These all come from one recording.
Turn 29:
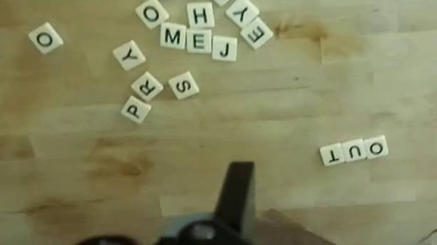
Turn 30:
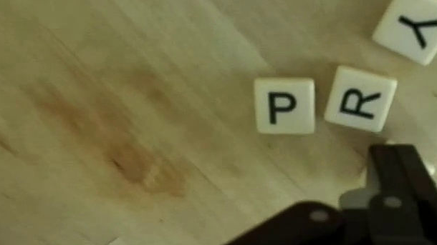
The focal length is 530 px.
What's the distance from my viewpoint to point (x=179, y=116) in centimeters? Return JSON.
{"value_cm": 18.1}
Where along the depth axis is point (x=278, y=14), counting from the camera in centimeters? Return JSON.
{"value_cm": 15.7}
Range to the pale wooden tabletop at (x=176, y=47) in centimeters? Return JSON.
{"value_cm": 16.9}
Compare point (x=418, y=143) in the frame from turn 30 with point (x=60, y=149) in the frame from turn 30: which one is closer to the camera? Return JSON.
{"value": "point (x=418, y=143) in the frame from turn 30"}
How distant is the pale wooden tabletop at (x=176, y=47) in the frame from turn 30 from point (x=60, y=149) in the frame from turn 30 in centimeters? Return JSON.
{"value_cm": 6.1}
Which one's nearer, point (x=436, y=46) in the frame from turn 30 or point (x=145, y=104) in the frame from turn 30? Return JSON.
{"value": "point (x=436, y=46) in the frame from turn 30"}
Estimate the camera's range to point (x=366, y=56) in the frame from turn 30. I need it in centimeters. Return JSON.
{"value_cm": 15.6}
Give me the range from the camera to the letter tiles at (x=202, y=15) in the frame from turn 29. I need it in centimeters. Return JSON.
{"value_cm": 39.8}
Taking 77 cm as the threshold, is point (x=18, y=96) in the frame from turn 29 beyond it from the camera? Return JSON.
{"value": false}
